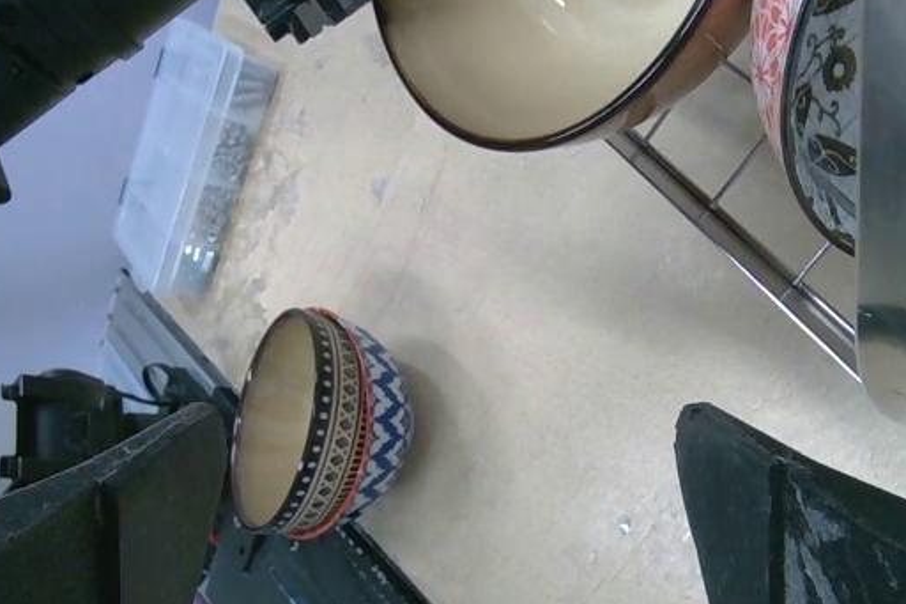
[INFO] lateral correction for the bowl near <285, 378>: left
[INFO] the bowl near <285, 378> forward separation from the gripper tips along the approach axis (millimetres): 163
